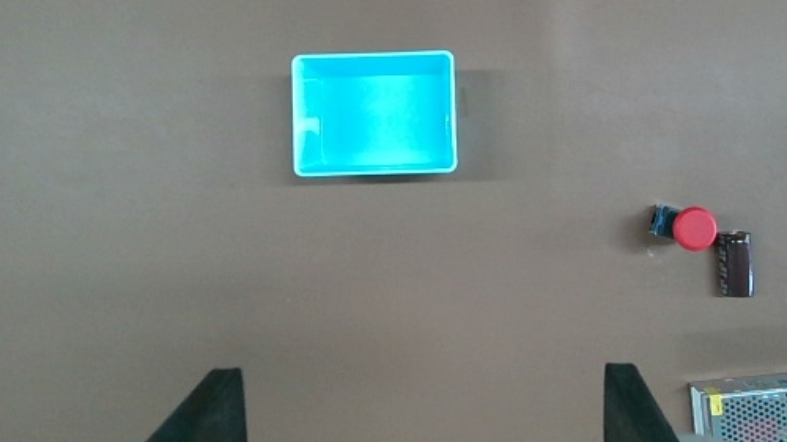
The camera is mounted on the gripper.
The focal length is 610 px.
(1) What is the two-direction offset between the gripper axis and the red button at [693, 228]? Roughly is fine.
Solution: Right: 21 centimeters, then down: 4 centimeters.
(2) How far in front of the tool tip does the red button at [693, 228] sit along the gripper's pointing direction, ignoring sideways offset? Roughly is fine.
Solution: Around 36 centimeters.
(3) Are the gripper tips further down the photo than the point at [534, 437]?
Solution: No.
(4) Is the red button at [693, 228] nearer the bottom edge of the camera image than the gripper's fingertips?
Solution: No.
